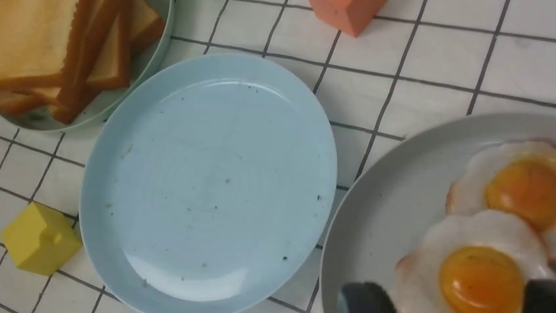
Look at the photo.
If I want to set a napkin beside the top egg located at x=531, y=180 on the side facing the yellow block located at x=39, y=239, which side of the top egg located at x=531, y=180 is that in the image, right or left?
Left
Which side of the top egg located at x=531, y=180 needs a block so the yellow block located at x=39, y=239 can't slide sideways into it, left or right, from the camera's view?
Left
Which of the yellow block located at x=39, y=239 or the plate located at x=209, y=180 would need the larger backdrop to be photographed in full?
The plate
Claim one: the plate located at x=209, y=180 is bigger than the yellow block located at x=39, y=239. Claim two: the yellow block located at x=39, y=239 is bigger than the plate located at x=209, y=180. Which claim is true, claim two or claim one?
Claim one
